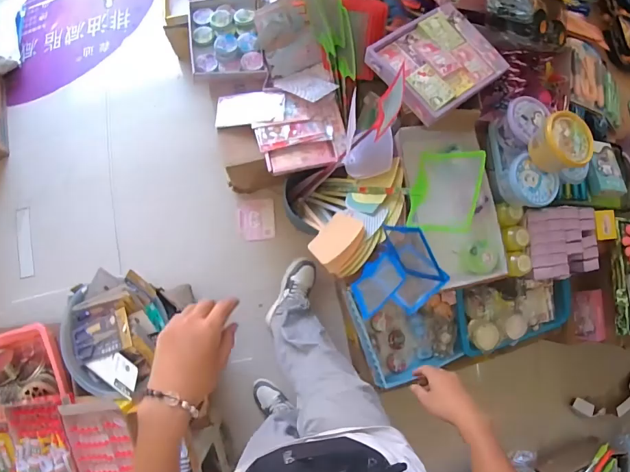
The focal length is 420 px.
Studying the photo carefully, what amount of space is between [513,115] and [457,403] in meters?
0.702

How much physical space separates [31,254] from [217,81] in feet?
3.137

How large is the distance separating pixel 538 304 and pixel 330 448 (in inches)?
41.20

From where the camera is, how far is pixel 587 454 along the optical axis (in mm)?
1460

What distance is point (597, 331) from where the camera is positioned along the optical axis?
1223mm

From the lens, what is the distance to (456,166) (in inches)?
42.17

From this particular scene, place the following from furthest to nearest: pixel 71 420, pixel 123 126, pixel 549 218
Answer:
pixel 123 126, pixel 549 218, pixel 71 420

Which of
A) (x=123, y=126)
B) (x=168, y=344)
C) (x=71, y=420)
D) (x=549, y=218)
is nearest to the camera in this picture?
(x=168, y=344)

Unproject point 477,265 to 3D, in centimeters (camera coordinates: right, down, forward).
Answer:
(42.8, 7.1, 105.5)

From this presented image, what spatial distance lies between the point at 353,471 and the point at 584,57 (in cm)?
134.9

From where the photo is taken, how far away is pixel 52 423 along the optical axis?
34.93 inches

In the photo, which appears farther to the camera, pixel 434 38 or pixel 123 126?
pixel 123 126

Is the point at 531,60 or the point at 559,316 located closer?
the point at 531,60

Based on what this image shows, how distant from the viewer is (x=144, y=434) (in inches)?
14.92

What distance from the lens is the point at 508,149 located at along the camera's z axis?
1014 mm

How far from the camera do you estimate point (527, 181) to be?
897 mm

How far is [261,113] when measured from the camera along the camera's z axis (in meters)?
1.175

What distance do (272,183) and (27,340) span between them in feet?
3.197

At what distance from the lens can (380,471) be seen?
0.469 meters

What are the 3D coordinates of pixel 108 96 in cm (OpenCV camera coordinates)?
(-78.6, -56.1, 142.7)

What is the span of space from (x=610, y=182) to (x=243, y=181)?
119.3cm

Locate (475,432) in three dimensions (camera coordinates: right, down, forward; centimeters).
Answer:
(23.6, 28.2, 53.7)

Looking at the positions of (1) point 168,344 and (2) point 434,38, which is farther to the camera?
(2) point 434,38
